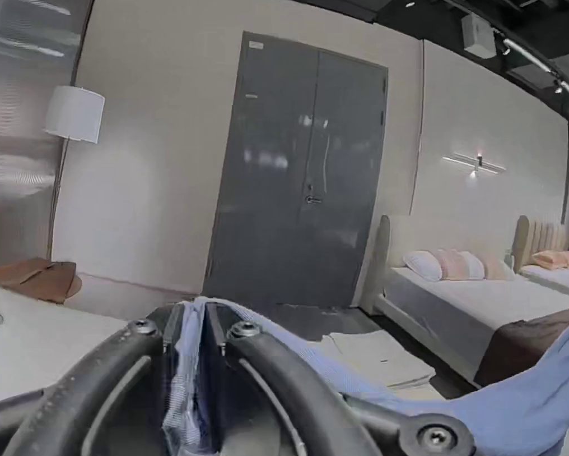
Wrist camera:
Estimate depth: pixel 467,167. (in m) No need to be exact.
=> approximately 3.24 m
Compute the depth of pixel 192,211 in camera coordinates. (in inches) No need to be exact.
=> approximately 99 in
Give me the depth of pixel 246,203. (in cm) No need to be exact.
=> approximately 264 cm
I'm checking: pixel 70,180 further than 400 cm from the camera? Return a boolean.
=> false
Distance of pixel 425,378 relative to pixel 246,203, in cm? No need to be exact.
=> approximately 199 cm
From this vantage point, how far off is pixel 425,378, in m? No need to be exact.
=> approximately 0.99 m
